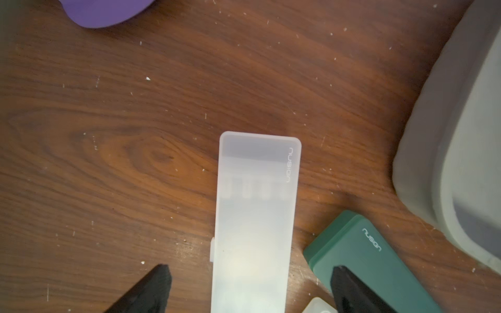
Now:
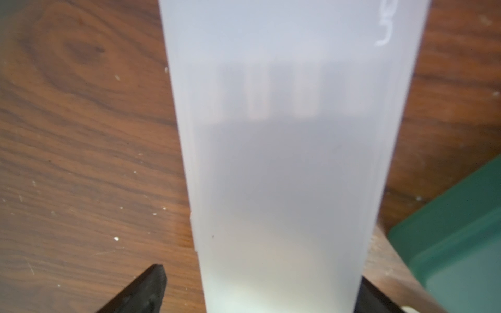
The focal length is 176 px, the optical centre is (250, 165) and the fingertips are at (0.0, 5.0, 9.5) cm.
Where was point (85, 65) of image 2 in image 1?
[160, 162]
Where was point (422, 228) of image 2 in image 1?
[314, 247]
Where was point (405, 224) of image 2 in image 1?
[308, 247]
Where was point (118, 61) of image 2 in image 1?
[179, 163]
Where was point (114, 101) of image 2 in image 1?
[171, 180]
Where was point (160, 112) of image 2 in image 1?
[196, 187]
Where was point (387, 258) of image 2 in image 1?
[304, 266]
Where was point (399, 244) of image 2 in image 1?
[306, 256]
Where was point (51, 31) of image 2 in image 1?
[146, 146]
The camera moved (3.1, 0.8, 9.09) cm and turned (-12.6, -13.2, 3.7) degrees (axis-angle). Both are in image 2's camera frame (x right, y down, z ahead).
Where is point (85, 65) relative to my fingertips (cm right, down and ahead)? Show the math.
In image 1: (160, 162)
Lens distortion: small
With the camera's turn undone = (160, 162) rotated by (12.6, 13.2, -3.7) degrees = (204, 129)
Parallax in x = 204 - 85 = 119 px
Pixels from centre = 204 - 250 = -46 px
Depth = (focal length * move right - pixels from centre * move ahead) / parallax = (176 * 3.1 - (-46) * 9.09) / 119 = (545.6 - (-418.14)) / 119 = 963.74 / 119 = 8.1 cm
Right of the camera ≈ -7.6 cm
Down from the camera ≈ -4.3 cm
From the fingertips = (right, down, depth) - fingertips = (-7.6, -4.3, 8.1) - (0.0, 5.0, 9.5) = (-7.6, -9.3, -1.4) cm
Is that point where the fingertips would close? no
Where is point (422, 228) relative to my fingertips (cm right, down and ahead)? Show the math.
In image 1: (314, 247)
Lens distortion: small
With the camera's turn undone = (314, 247) rotated by (12.6, 13.2, -3.7) degrees = (362, 205)
Parallax in x = 362 - 422 = -60 px
Pixels from centre = 362 - 250 = 112 px
Depth = (focal length * move right - pixels from centre * move ahead) / parallax = (176 * 3.1 - 112 * 9.09) / (-60) = (545.6 - 1018.08) / (-60) = -472.48 / (-60) = 7.9 cm
Right of the camera ≈ 7.8 cm
Down from the camera ≈ 2.7 cm
From the fingertips = (right, down, depth) - fingertips = (7.8, 2.7, 7.9) - (0.0, 5.0, 9.5) = (7.8, -2.3, -1.6) cm
Is that point where the fingertips would close? no
